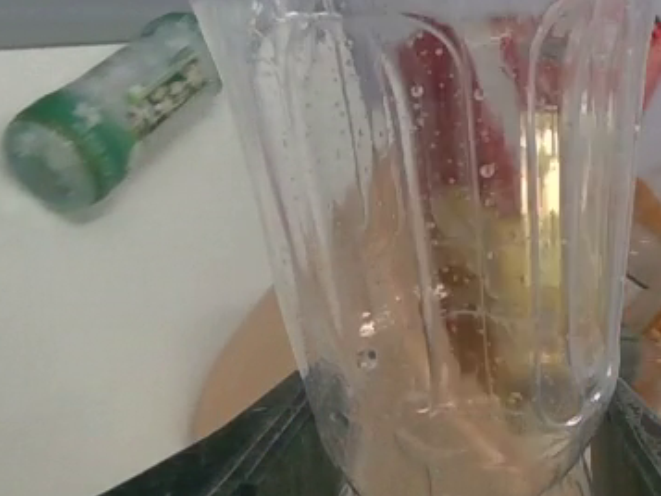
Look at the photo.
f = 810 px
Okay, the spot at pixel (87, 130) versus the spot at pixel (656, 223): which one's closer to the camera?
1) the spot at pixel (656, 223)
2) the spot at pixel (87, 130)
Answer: 1
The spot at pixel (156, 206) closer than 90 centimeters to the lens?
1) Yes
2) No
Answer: 1
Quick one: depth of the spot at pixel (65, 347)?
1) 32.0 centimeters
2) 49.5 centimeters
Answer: 2
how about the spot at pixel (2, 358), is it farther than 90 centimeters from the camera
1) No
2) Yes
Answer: 1
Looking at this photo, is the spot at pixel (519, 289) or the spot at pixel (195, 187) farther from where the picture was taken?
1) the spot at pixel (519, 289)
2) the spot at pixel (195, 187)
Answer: 2
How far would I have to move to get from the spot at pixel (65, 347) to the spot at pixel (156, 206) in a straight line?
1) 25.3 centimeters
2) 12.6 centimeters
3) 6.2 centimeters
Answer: 2
